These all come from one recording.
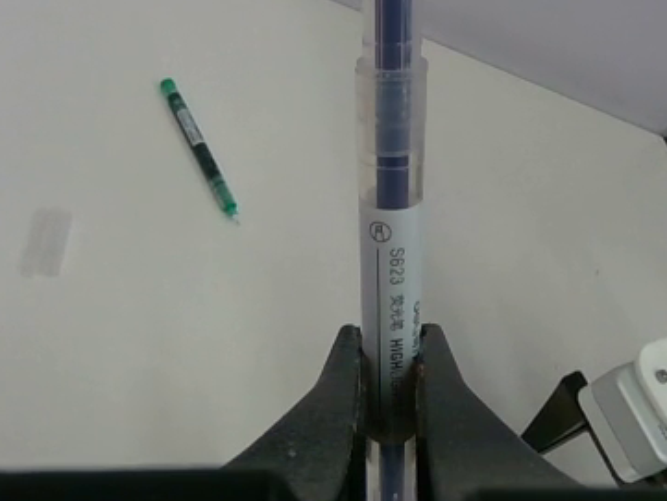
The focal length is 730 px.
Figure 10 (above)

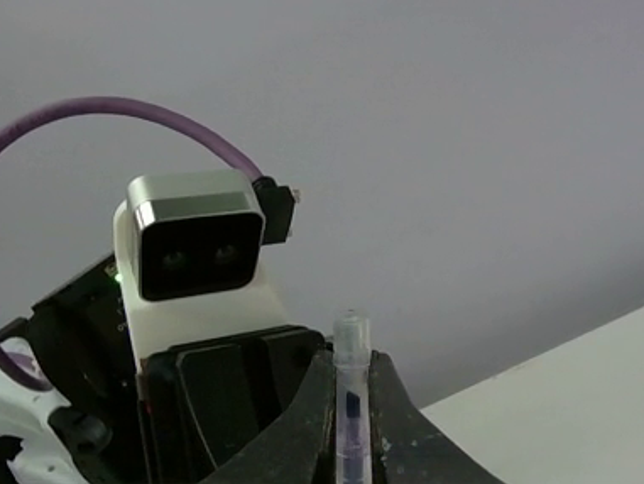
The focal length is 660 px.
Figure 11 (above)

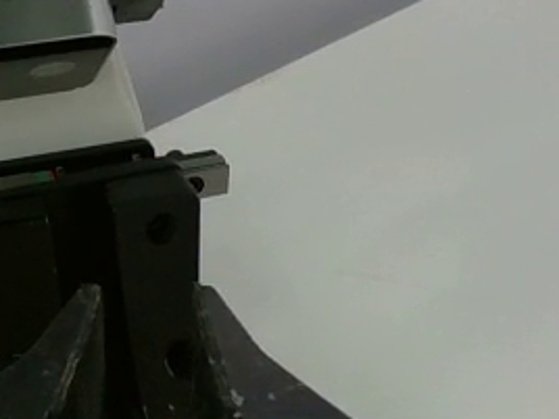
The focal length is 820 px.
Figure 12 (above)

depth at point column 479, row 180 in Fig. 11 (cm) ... 68.8
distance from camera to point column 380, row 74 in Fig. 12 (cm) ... 74.3
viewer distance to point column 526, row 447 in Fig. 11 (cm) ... 58.5
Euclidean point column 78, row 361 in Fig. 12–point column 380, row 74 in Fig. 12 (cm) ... 65.9
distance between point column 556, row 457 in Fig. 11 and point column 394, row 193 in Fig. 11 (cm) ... 30.1
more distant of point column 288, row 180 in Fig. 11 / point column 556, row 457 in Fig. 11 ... point column 288, row 180 in Fig. 11
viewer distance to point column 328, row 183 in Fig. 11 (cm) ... 67.7
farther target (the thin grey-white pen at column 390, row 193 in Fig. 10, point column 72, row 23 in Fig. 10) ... point column 72, row 23 in Fig. 10
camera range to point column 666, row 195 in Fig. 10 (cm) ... 85.6
